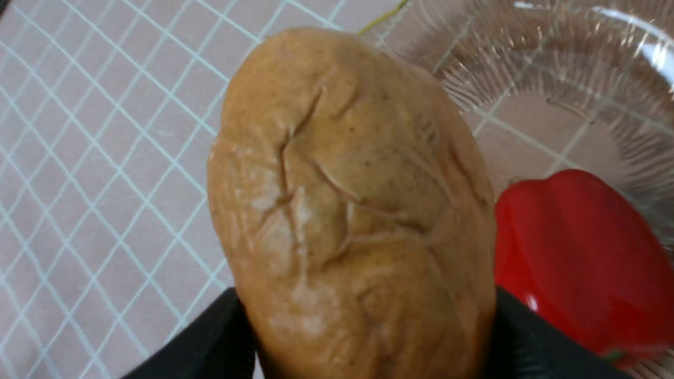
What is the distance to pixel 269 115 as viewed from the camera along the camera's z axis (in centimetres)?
8.7

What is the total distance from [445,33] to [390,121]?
23.3cm

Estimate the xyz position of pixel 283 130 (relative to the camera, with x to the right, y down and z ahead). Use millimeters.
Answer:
(-11, -12, 84)

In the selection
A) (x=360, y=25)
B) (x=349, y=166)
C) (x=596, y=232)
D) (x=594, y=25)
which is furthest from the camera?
(x=360, y=25)

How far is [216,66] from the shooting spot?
0.399m

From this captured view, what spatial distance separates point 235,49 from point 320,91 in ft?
1.096

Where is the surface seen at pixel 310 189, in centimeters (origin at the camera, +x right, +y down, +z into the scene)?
(-0.6, -0.2, 8.1)

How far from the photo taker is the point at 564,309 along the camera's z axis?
7.44 inches

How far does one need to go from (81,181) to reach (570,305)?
0.431 metres

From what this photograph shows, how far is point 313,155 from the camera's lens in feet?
0.271

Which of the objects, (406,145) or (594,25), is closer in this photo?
(406,145)

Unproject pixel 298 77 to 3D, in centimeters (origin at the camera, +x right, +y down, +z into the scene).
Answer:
(-0.9, -2.2, 8.8)

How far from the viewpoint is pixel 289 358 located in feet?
0.279

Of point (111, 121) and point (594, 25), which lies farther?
point (111, 121)

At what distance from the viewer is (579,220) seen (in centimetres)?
19.7

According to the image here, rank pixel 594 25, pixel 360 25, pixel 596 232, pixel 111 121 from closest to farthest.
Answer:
pixel 596 232
pixel 594 25
pixel 360 25
pixel 111 121

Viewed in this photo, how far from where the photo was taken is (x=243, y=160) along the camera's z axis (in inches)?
3.49

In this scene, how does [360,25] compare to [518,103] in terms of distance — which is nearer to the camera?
[518,103]

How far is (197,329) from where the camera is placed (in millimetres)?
94

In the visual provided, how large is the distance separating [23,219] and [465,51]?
454mm

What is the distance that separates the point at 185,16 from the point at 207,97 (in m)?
0.090

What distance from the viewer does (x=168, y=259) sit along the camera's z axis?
15.04 inches
